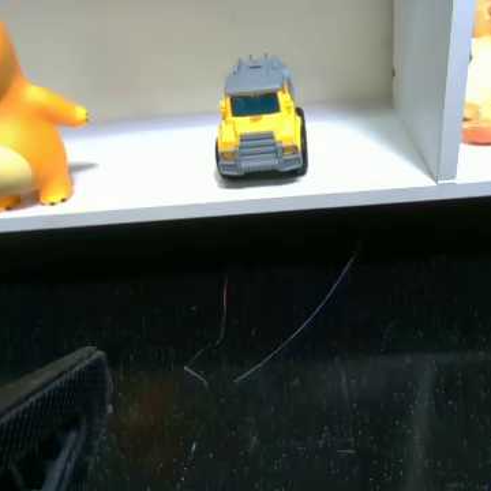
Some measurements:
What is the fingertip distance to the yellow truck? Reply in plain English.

The Euclidean distance from the gripper fingertips to the yellow truck is 237 millimetres.

